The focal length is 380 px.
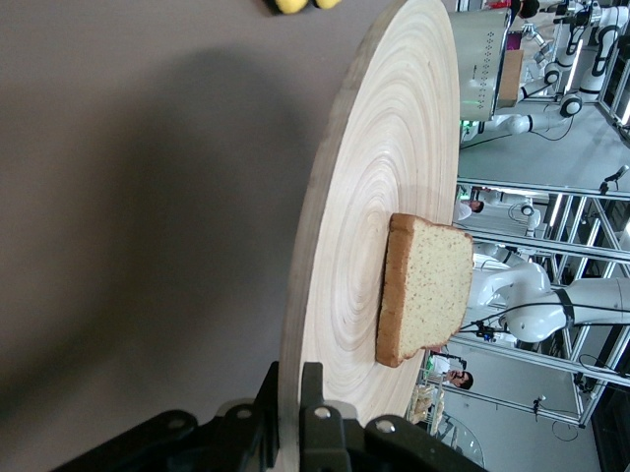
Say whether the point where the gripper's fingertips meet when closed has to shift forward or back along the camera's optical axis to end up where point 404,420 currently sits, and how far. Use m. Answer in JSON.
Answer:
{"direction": "back", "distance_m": 0.052}

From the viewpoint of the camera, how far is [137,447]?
9.9cm

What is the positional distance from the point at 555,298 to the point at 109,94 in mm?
1022

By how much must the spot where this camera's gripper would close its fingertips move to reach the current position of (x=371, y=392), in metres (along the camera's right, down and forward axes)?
(0.049, 0.049, 0.112)

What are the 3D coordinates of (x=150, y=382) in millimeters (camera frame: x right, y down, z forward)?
(-103, 87, 233)

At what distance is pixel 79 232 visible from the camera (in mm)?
176

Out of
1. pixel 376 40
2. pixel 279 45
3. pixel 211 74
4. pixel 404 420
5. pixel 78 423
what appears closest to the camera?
pixel 404 420

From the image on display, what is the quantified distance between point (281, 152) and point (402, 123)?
0.14m

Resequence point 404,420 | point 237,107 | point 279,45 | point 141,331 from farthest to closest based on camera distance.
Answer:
point 279,45 > point 237,107 > point 141,331 > point 404,420

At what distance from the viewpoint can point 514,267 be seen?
3.362ft

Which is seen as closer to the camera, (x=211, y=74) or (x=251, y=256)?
(x=211, y=74)

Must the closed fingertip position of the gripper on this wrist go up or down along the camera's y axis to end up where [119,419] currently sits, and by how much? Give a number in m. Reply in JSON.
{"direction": "down", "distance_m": 0.039}

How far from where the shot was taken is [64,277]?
0.565 ft

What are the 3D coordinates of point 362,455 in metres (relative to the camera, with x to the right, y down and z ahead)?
(0.013, 0.060, 0.106)

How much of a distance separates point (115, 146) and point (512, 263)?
1.13 meters

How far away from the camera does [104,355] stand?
19.9cm

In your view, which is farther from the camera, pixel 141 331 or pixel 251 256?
pixel 251 256

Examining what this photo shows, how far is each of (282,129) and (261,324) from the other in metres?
0.18

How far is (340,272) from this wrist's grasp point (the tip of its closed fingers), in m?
0.07

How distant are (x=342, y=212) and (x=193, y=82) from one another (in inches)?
4.89

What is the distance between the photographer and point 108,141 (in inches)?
7.20

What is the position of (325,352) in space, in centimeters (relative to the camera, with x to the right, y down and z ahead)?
(0.4, 6.1, 20.7)

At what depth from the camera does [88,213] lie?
7.03 inches

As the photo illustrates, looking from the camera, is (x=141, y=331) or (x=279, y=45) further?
(x=279, y=45)

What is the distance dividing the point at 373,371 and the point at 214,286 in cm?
13.3

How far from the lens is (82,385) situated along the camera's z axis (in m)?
0.19

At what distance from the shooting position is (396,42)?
0.18 meters
